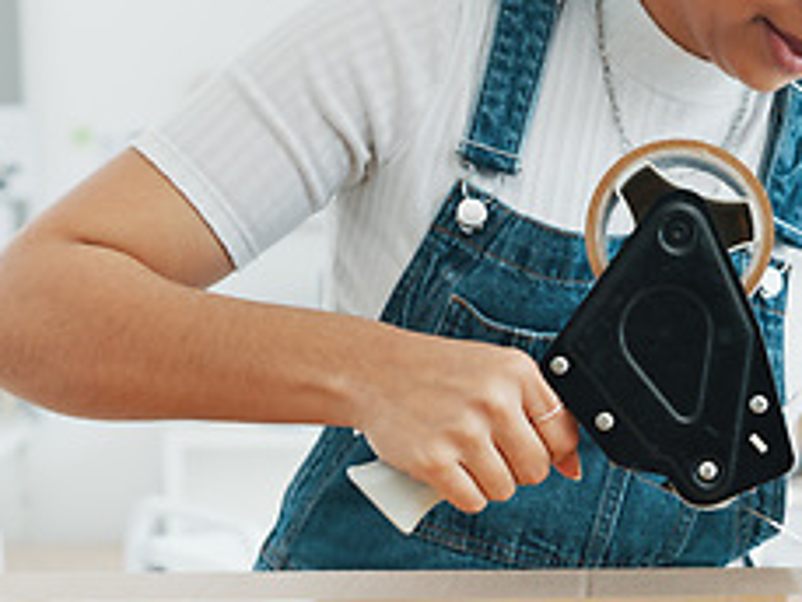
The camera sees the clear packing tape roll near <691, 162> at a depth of 1093 millimeters.
